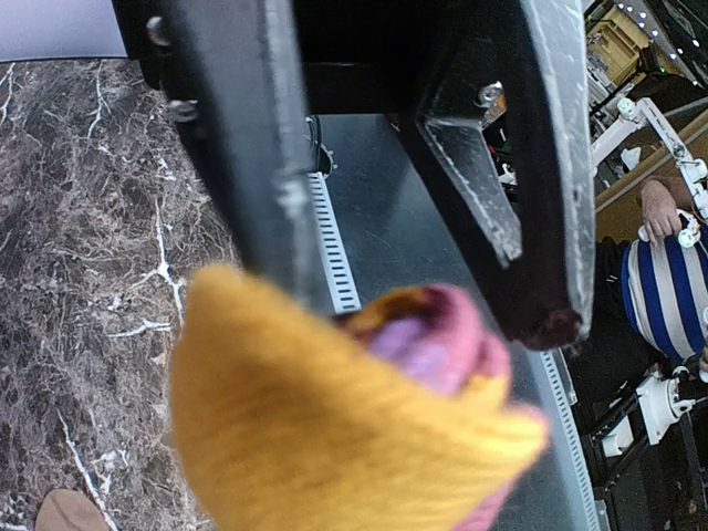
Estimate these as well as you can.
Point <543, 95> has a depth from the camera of 4.9 cm.
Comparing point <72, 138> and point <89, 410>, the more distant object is point <72, 138>.
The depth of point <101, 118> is 44.7 cm.
